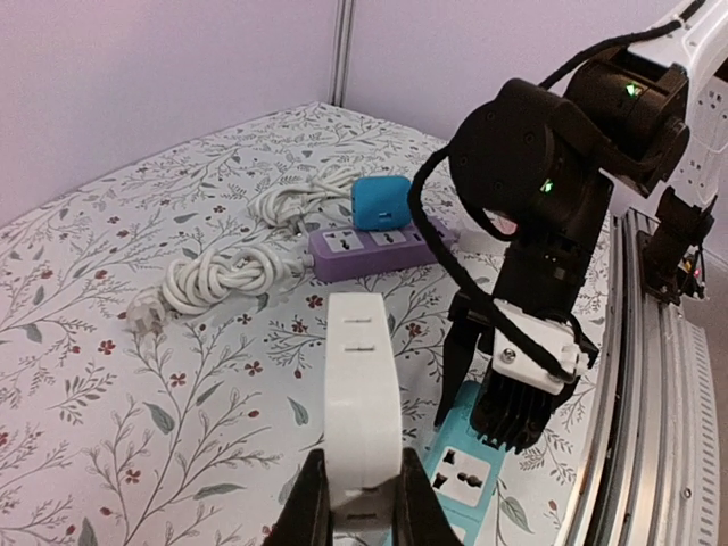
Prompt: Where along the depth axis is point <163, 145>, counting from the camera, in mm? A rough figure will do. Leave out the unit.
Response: 589

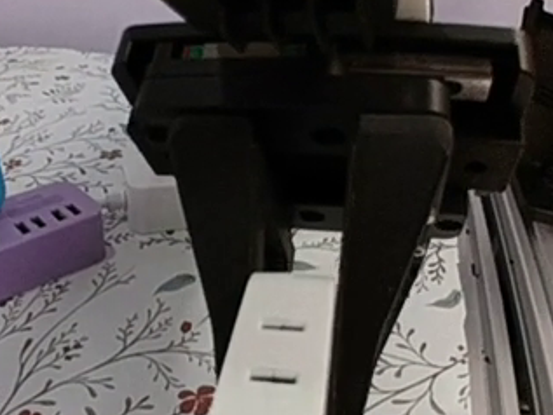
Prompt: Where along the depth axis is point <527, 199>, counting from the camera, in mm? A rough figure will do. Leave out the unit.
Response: 424

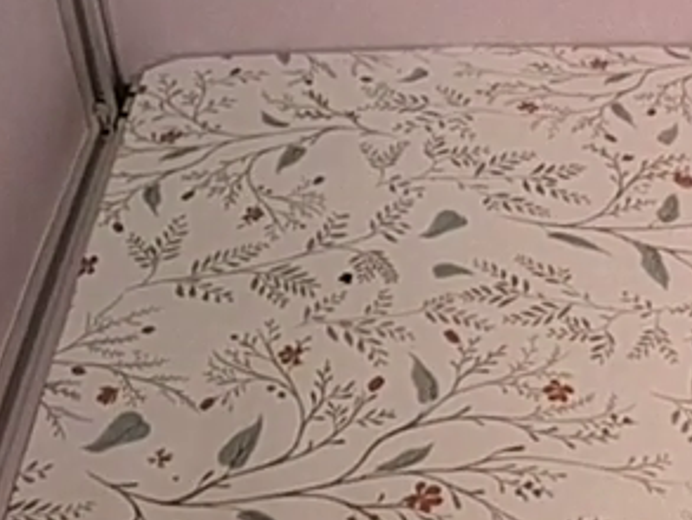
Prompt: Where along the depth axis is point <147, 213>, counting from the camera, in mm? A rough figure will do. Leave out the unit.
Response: 497

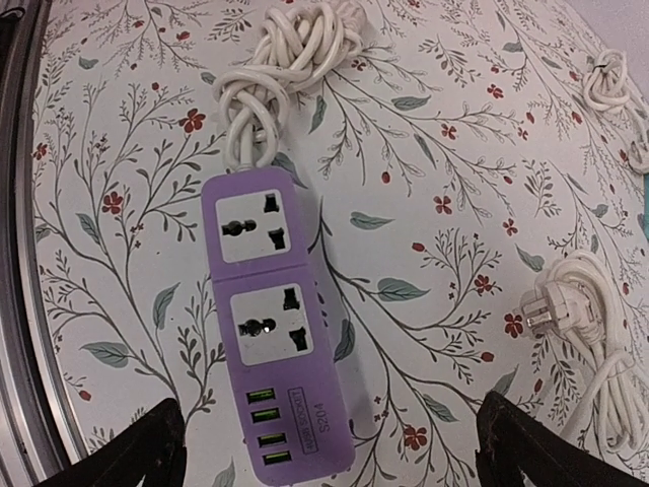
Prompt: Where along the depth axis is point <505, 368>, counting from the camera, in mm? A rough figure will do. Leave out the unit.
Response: 190

